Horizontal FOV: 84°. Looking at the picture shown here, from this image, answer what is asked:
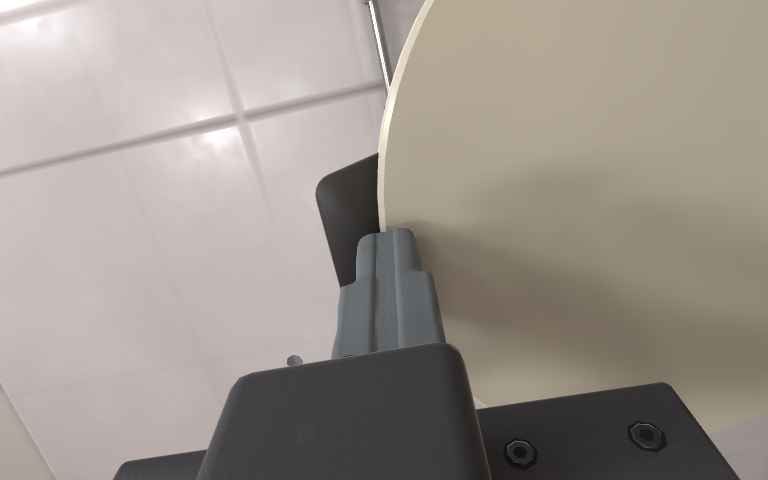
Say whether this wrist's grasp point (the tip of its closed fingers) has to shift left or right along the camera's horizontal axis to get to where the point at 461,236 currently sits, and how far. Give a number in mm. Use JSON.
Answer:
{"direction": "right", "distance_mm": 26}

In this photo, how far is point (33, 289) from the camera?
21.88 inches

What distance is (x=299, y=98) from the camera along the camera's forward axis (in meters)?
0.475

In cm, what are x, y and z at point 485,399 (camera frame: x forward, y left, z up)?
(18.3, -4.4, -6.8)

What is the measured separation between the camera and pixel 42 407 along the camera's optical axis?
615 mm

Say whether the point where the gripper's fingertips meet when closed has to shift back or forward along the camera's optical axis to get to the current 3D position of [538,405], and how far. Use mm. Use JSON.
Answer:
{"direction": "back", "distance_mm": 90}

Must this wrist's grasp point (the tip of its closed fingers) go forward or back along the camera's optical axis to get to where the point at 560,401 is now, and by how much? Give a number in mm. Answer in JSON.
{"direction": "back", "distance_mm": 90}

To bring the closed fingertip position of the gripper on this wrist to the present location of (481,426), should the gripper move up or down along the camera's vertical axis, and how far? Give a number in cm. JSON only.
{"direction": "down", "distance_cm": 2.1}

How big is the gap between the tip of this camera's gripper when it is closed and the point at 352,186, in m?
0.032

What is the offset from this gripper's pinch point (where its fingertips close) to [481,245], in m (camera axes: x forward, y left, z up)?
(0.004, -0.034, 0.006)

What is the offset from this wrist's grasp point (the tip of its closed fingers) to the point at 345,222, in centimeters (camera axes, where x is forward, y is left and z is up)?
(0.1, 1.8, 1.5)

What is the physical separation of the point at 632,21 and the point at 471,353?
0.134m

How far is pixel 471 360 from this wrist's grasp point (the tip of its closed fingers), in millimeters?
56

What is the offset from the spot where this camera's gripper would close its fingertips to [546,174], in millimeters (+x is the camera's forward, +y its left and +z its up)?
(-1, -57, 33)

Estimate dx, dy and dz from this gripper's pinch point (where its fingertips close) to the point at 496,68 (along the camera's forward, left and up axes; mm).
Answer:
(-14, -35, 67)

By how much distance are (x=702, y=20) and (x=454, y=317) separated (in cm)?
13.6

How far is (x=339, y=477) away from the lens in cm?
4.2

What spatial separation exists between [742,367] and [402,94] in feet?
0.635

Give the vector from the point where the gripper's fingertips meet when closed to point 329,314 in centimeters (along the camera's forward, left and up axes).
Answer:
(40.0, 7.5, -8.9)

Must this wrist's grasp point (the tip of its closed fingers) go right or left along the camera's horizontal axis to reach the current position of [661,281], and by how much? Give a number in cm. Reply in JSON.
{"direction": "right", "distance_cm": 11.0}
